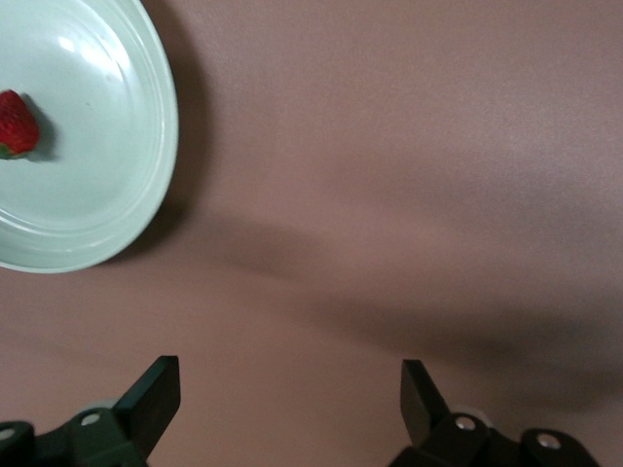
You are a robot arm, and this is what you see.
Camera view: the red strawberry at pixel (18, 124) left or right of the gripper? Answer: Left.
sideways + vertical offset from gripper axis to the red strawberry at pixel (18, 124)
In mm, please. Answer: Move the gripper 160 mm left and 123 mm up.
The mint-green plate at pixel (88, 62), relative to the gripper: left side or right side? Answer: It's left for the mint-green plate at pixel (88, 62).
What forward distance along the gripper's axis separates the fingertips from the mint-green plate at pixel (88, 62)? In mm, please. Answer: Close to 67 mm.
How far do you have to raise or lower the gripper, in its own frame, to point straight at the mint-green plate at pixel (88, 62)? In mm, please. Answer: It's 159 mm up.
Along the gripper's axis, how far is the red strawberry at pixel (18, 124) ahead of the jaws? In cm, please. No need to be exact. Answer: 6 cm along the approach axis.
